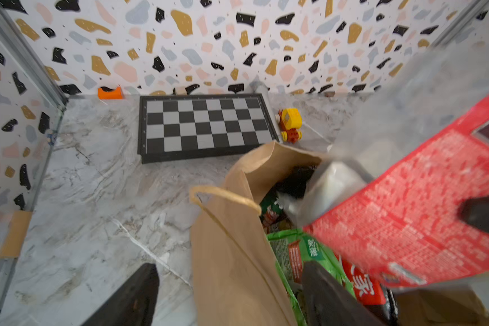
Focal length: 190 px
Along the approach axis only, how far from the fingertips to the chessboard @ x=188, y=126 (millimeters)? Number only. 409
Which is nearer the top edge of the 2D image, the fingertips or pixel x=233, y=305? the fingertips
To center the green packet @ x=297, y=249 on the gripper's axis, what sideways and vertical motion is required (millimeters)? 85 right, 116 down
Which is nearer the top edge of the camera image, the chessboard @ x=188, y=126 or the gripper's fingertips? the chessboard @ x=188, y=126
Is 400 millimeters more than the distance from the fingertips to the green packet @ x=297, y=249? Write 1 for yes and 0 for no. 1
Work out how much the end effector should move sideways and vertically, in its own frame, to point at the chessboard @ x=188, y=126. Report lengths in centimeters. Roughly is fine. 11 left, 5 down
